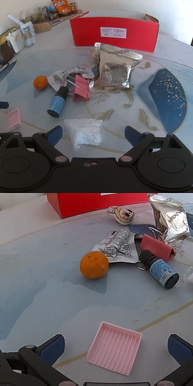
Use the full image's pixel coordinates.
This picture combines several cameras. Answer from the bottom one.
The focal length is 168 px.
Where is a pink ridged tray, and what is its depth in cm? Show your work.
Location: (115, 348)
Endpoints: (93, 340), (136, 355)
Span in pixels = √((136 − 93)² + (355 − 340)²) = 46 px
Real span ≈ 4.3 cm
Depth = focal length × real span / span in pixels = 168 × 4.3 / 46 = 15.7 cm
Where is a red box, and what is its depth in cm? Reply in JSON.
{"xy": [105, 195], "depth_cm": 34.3}
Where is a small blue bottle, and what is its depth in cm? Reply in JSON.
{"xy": [160, 271], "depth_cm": 19.7}
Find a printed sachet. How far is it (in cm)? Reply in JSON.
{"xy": [119, 246], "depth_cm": 23.7}
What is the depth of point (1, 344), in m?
0.152
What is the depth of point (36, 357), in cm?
8.1
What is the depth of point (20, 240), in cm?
29.0
